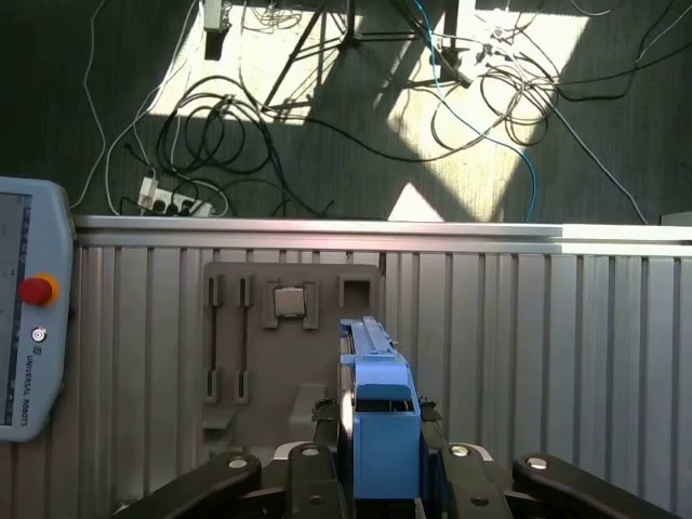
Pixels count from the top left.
Input: Camera distance of the grey fixture plate at pixel (292, 325)? (Unit: cm) Tell me briefly.
Output: Estimated at 50.3 centimetres.
Input: Is the floor at pixel (323, 97) nearer to the camera than the disk at pixel (378, 416), or the other way round? Answer in a sentence.
Output: That would be the disk.
Input: Is the teach pendant at pixel (27, 325) out past 20 centimetres from the camera? Return a boolean.
Output: true
Input: Where along the depth axis is pixel (269, 264), counting from the camera? (Unit: cm) Tell me briefly.
Output: Depth: 50.5 centimetres.
Input: For this photo, is pixel (297, 281) or pixel (364, 202) closer to the camera? Tell me briefly.
Output: Looks like pixel (297, 281).
